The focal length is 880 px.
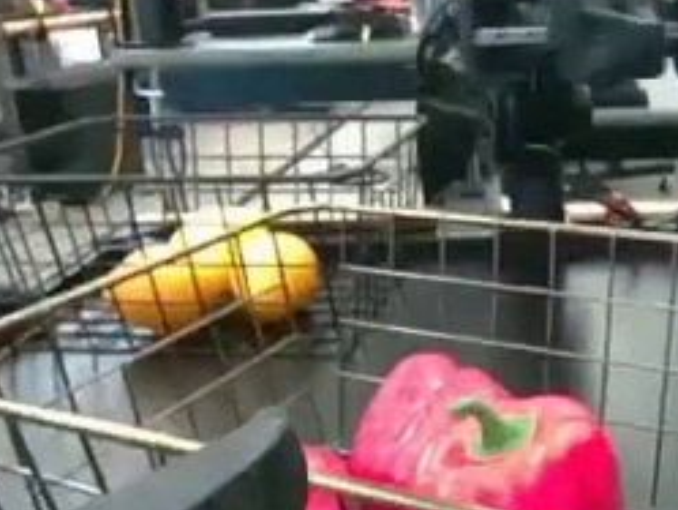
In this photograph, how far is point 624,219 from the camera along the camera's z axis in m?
0.752

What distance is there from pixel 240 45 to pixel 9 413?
105.9 cm

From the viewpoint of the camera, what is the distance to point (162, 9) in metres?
1.213

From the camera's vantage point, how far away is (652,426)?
398 millimetres

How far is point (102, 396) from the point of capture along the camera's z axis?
554 mm

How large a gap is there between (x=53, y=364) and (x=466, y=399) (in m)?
0.364

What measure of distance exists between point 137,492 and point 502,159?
65.4 centimetres

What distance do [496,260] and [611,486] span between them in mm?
393

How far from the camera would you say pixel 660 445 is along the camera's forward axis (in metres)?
0.418

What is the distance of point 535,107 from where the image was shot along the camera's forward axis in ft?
2.256

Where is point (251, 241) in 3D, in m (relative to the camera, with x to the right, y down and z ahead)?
(-0.054, -0.009, 0.631)

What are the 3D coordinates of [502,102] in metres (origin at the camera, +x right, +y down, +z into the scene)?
(0.129, -0.120, 0.692)

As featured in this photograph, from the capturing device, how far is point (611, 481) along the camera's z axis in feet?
0.999

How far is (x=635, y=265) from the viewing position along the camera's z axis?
2.201 feet

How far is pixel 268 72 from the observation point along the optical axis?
3.866 ft

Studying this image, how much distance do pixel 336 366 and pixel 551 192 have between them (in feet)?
0.893

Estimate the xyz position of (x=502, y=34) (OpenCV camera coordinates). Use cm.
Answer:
(10.3, -13.9, 55.4)
